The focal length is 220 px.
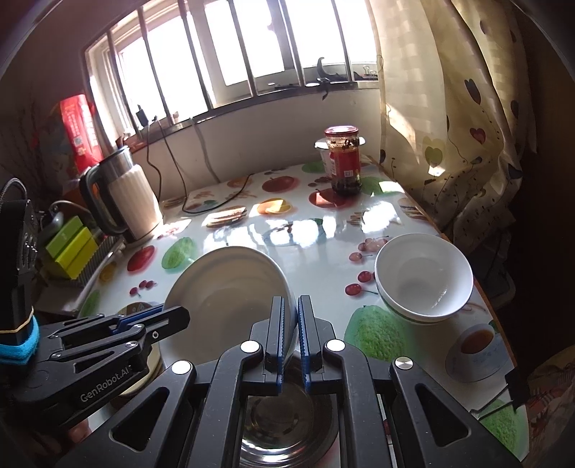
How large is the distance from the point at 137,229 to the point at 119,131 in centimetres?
51.2

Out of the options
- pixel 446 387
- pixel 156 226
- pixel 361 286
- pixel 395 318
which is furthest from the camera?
pixel 156 226

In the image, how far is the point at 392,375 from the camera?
60 millimetres

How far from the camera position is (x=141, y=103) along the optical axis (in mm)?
507

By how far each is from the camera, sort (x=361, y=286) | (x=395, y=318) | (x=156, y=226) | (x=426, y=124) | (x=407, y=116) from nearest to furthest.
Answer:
1. (x=395, y=318)
2. (x=361, y=286)
3. (x=426, y=124)
4. (x=407, y=116)
5. (x=156, y=226)

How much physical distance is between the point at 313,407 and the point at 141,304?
0.272 m

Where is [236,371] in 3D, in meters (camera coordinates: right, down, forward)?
(-0.017, 0.042, 0.064)

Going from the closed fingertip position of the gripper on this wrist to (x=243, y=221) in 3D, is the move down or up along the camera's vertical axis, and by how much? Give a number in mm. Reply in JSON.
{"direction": "up", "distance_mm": 84}

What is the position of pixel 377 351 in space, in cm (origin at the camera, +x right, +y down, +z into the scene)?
(9.4, 11.2, 19.8)

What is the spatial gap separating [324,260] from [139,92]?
0.780m

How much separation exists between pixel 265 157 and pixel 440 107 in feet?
1.648

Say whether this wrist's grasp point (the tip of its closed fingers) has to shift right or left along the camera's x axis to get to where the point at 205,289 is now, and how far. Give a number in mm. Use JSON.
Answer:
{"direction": "left", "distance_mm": 64}

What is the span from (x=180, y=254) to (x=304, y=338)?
0.381m

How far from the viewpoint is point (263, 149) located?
61.4 centimetres

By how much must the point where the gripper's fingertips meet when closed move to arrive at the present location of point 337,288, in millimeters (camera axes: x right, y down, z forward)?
(63, 19, 144)

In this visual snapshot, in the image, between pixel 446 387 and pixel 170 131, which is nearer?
pixel 446 387

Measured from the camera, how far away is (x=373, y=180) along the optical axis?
0.464m

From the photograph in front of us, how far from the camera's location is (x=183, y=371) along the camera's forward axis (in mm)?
61

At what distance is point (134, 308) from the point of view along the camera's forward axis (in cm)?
26.7

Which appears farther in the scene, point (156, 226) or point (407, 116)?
point (156, 226)

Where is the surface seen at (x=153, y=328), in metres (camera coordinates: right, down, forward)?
(-0.088, 0.055, 0.119)

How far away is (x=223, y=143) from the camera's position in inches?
23.58

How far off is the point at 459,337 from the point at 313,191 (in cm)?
39.5

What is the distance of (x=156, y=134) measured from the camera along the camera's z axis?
1.829ft

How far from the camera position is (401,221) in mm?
337

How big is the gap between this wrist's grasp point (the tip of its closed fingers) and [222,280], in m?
0.058

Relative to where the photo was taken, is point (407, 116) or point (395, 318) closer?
point (395, 318)
